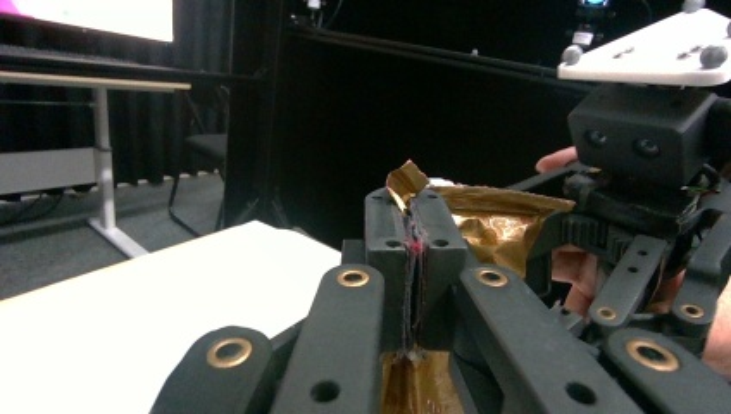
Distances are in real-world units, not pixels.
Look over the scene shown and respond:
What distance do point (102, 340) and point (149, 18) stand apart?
63.63 inches

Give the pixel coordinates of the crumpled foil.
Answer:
(504, 226)

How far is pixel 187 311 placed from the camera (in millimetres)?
421

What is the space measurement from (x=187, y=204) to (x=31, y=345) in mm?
1892

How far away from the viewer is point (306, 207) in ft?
5.079

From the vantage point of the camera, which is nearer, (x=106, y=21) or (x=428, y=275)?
(x=428, y=275)

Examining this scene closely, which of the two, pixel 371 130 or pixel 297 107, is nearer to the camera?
pixel 371 130

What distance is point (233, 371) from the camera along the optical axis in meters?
0.053

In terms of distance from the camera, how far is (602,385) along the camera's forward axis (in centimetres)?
4.9

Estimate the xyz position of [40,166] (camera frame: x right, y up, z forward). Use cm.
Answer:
(-122.4, 15.4, 139.6)

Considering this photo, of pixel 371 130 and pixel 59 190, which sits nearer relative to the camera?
pixel 371 130

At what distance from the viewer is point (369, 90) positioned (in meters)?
1.289

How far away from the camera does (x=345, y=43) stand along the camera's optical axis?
3.985ft

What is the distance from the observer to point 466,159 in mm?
1149

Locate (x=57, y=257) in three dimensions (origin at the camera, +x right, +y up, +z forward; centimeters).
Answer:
(-121.8, -20.0, 146.7)

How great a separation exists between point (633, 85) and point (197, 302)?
1.478 ft

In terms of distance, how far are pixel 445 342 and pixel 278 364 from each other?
4.1cm

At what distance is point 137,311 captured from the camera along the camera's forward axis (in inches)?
15.98
